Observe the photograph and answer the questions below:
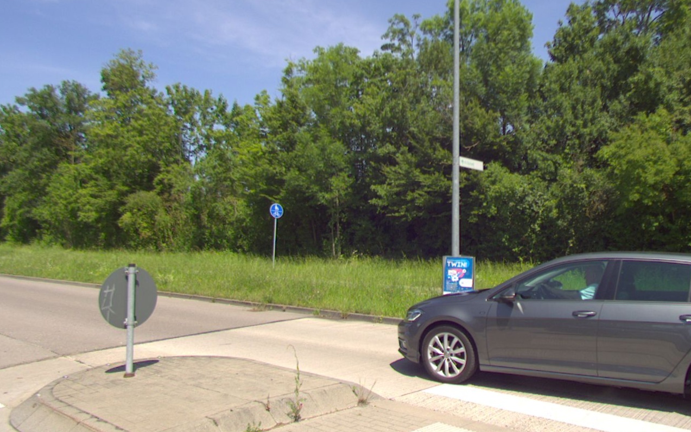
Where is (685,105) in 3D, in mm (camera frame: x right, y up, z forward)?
(13054, 4137, 19795)

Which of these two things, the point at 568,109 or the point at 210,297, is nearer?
the point at 210,297

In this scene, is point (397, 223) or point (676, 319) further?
point (397, 223)

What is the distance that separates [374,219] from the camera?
92.2 feet

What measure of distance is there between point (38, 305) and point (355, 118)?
1444 cm

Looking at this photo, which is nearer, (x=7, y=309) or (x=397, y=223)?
(x=7, y=309)

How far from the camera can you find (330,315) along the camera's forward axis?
39.3 feet

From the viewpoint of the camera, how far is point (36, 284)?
20.8m

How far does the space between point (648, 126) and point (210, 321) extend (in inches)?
641

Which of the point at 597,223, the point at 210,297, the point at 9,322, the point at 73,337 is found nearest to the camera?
the point at 73,337

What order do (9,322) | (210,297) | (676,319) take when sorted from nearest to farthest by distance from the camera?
1. (676,319)
2. (9,322)
3. (210,297)

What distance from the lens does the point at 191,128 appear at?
46.1m

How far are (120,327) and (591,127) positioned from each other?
17.5 meters

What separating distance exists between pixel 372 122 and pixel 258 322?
50.7 feet

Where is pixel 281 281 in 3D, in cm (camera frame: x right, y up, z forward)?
(-170, -175, 1492)

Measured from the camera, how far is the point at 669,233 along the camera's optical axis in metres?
17.8

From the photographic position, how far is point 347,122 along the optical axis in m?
25.8

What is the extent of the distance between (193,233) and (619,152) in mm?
26960

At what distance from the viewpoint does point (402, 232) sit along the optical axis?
82.5 feet

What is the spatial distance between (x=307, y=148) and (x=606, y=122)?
42.5 feet

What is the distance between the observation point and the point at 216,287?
1623 centimetres

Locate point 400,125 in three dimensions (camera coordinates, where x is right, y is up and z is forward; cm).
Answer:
(251, 390, 2403)

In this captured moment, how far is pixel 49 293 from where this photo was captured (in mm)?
17675
